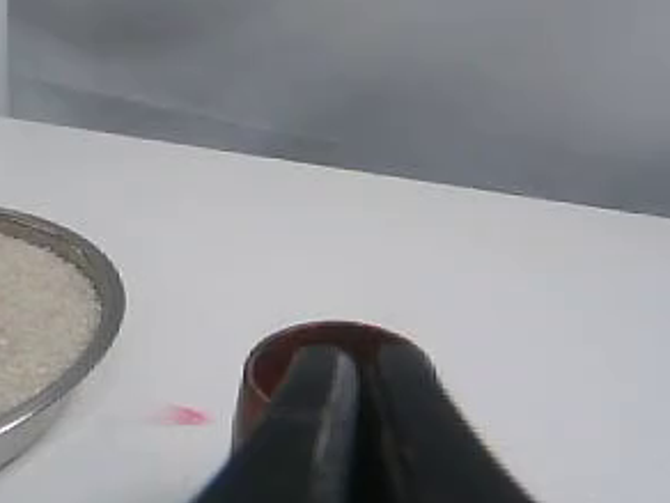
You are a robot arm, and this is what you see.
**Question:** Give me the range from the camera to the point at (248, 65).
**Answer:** 0.903 meters.

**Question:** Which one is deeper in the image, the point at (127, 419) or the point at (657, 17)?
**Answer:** The point at (657, 17).

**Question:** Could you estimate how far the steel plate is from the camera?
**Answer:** 0.467 meters.

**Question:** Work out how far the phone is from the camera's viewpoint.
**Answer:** Phone not found.

